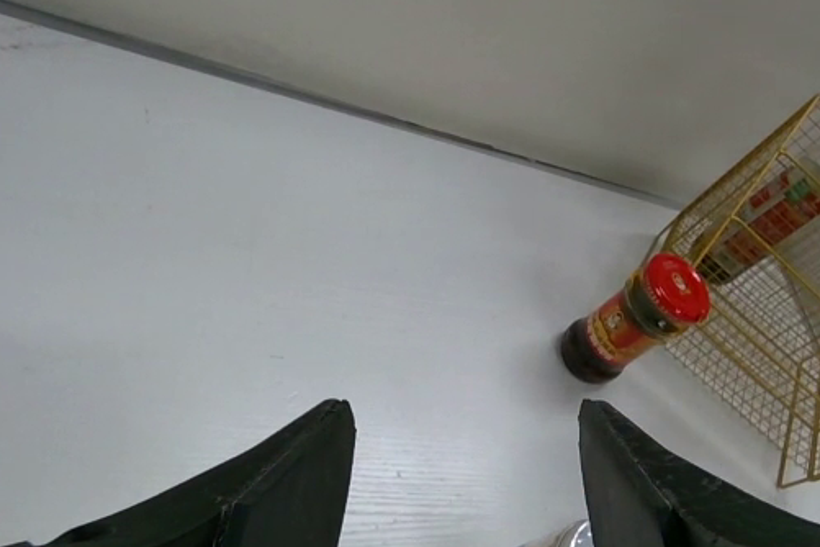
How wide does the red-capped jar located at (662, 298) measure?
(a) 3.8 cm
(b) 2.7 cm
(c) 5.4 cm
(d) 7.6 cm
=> c
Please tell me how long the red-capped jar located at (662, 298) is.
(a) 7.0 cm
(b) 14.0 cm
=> b
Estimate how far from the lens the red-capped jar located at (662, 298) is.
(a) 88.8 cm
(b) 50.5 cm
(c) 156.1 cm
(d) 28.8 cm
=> b
